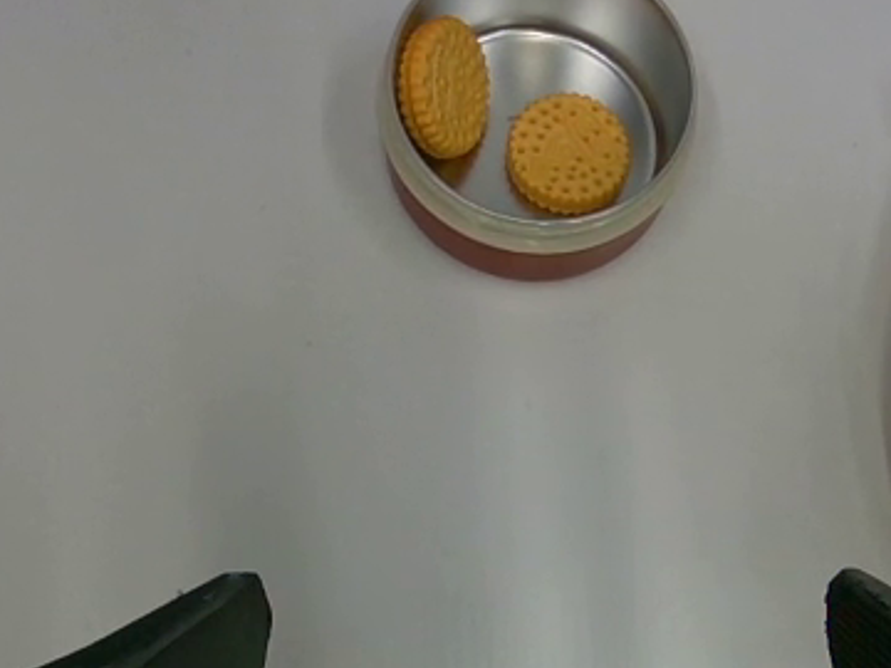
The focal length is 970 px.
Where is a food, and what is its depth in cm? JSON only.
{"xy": [565, 137], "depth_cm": 37.1}
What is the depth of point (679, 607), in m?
0.360
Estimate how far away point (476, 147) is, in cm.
37.5
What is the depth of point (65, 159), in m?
0.368
